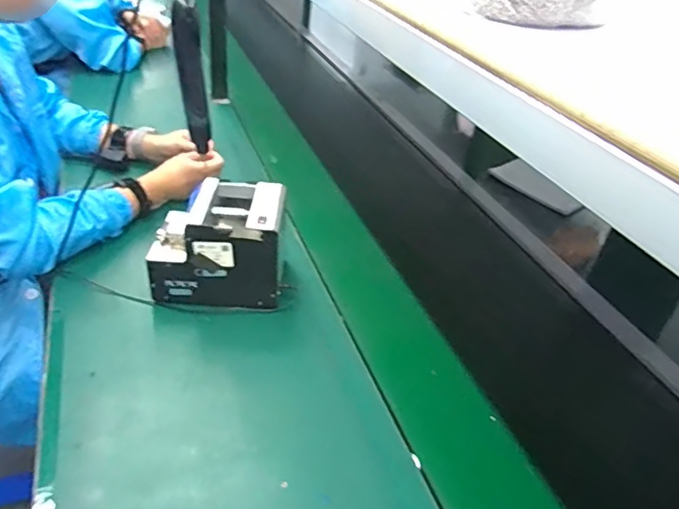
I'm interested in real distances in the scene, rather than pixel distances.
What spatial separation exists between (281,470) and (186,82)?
51.9cm

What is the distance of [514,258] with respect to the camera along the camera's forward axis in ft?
4.982

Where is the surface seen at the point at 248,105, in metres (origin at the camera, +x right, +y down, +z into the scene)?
(-0.256, -0.423, 1.500)

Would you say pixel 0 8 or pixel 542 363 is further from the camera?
pixel 542 363

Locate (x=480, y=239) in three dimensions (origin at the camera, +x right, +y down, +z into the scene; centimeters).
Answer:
(43.6, -4.6, 161.7)

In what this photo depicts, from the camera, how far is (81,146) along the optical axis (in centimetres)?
114.3

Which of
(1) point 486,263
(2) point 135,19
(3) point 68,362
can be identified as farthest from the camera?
(2) point 135,19

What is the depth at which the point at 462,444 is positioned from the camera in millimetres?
875

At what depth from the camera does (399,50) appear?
1.663 m

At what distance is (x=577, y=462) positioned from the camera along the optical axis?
1248 mm

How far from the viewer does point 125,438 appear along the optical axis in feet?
2.066

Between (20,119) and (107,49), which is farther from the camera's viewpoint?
(107,49)

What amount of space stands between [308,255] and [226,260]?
0.197 meters

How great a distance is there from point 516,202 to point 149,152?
167.8 cm

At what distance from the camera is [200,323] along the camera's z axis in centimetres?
77.9

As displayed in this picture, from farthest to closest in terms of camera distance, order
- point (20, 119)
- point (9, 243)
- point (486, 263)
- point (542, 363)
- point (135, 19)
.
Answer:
point (135, 19) > point (486, 263) > point (542, 363) > point (20, 119) > point (9, 243)

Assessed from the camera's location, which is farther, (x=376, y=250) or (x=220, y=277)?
(x=376, y=250)

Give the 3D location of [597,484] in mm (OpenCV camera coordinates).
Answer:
(596, 529, 1229)

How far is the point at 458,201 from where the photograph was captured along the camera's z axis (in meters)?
1.729

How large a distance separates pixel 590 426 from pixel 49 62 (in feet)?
6.124

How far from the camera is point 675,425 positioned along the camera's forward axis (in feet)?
3.757

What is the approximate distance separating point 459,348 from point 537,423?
0.304 m

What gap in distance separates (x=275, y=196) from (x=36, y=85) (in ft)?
2.112
